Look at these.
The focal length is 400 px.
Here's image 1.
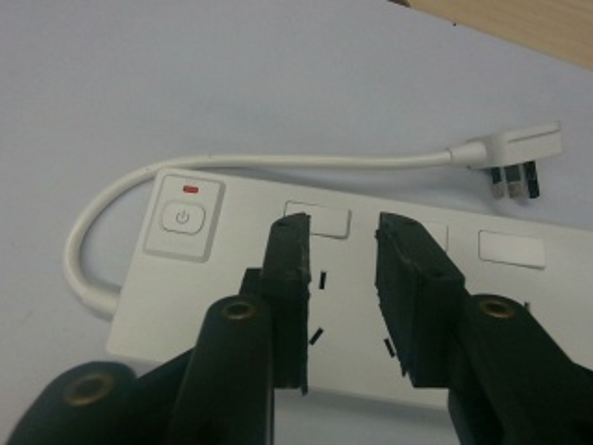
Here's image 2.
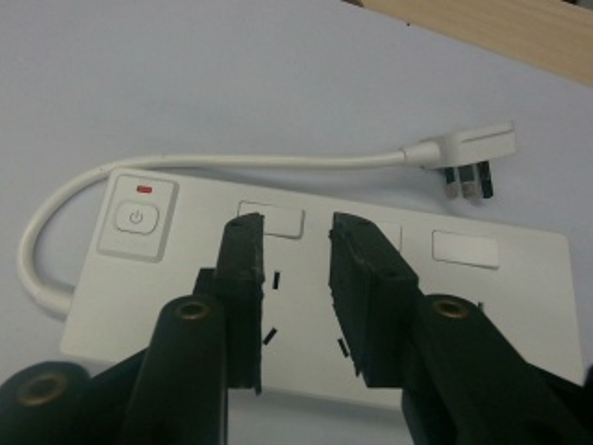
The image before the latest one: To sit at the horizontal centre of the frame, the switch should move left.
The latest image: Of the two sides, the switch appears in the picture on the right.
